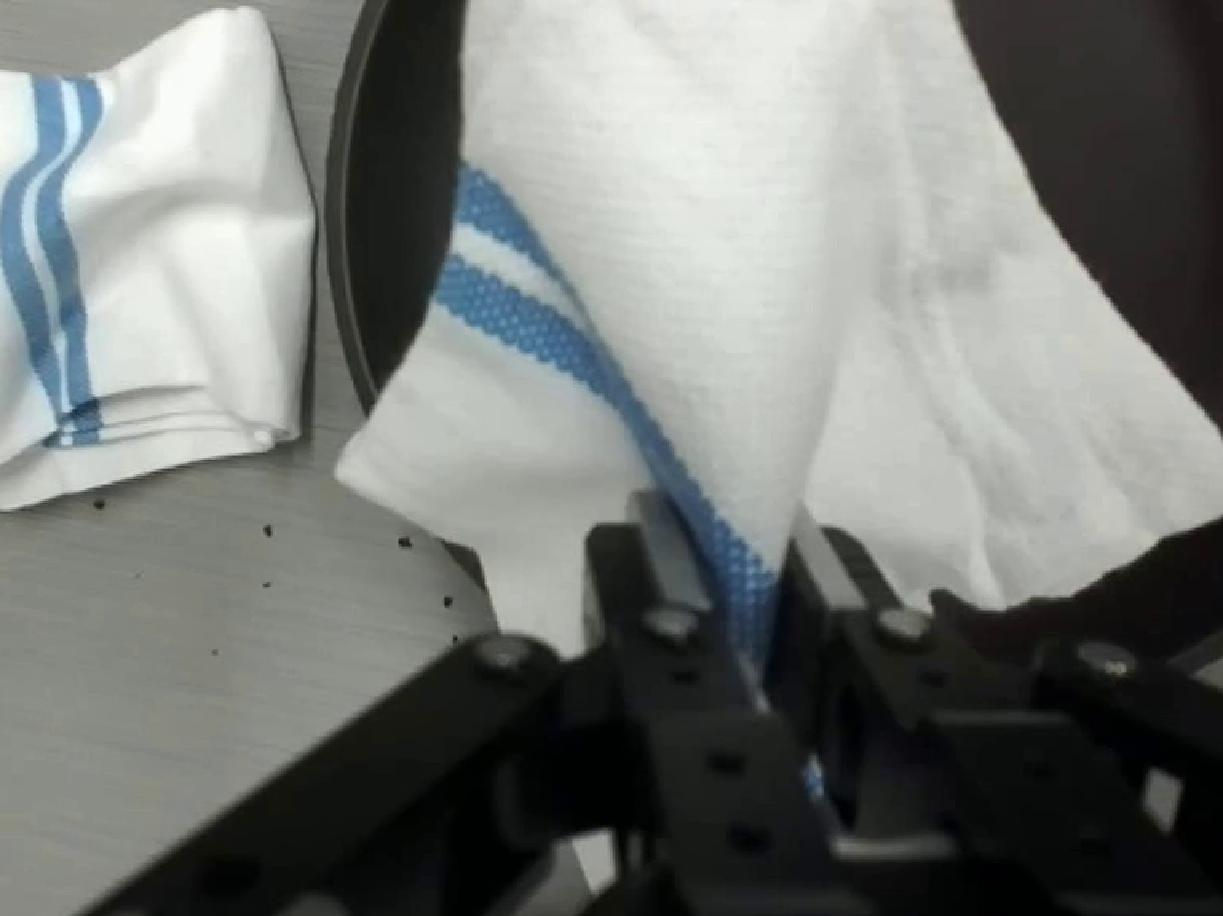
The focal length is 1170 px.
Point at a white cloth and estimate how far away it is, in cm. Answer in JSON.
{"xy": [82, 208], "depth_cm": 39.5}
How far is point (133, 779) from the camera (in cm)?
49.4
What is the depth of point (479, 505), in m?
0.171
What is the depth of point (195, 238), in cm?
40.9
